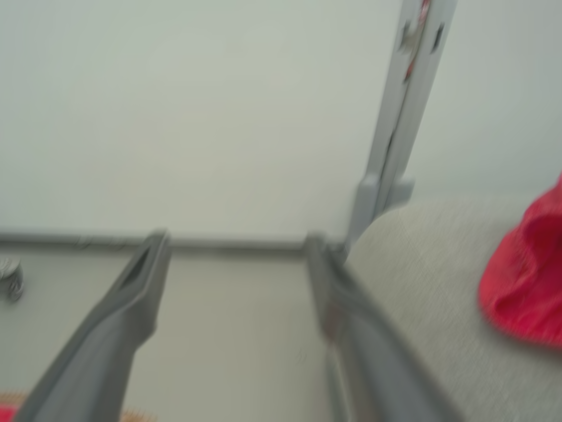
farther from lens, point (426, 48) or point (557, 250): point (426, 48)
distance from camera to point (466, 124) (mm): 683
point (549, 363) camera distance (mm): 238
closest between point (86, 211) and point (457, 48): point (457, 48)
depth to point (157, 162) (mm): 676
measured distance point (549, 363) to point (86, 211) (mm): 798
